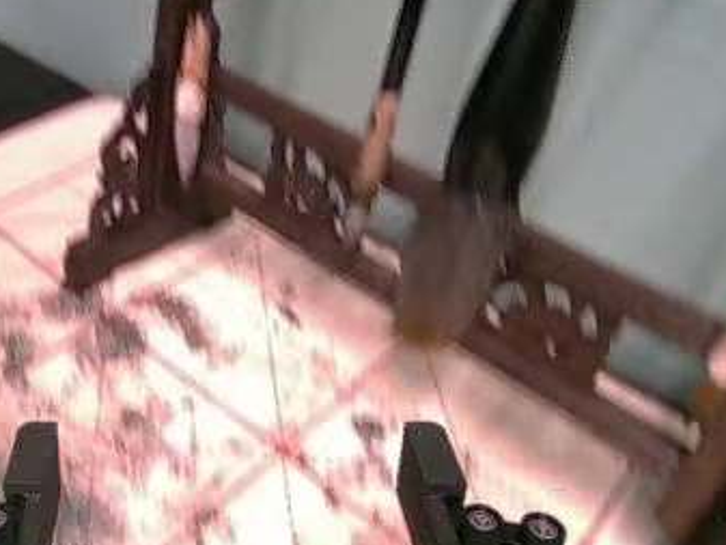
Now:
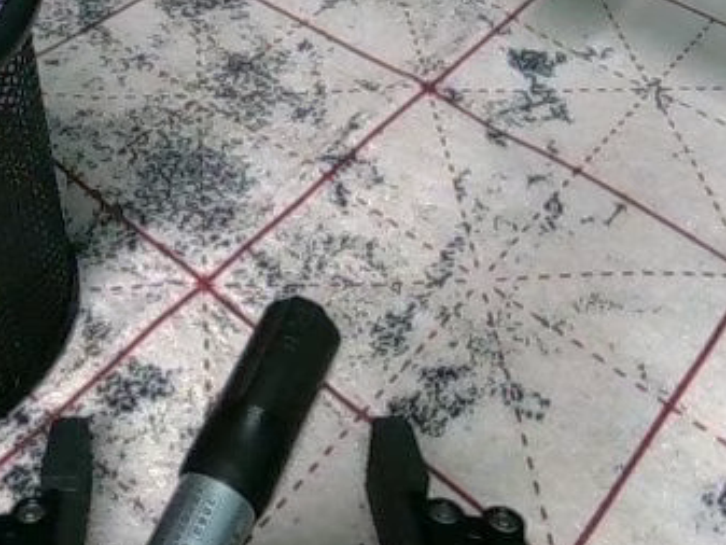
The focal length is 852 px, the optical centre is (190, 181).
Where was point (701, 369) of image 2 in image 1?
out of view
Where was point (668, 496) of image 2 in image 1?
out of view
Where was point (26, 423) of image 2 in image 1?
out of view
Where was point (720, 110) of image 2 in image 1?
[513, 482]
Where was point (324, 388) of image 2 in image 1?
out of view
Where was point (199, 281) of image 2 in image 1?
out of view
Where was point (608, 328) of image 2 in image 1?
out of view
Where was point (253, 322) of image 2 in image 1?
out of view
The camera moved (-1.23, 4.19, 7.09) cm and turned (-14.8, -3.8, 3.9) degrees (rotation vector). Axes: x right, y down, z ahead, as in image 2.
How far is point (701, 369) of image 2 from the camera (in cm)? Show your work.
In image 1: out of view, so can't triangulate
Depth by eye ≈ 19.6 cm
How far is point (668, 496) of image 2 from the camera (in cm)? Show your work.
In image 1: out of view, so can't triangulate
Depth by eye ≈ 17.7 cm
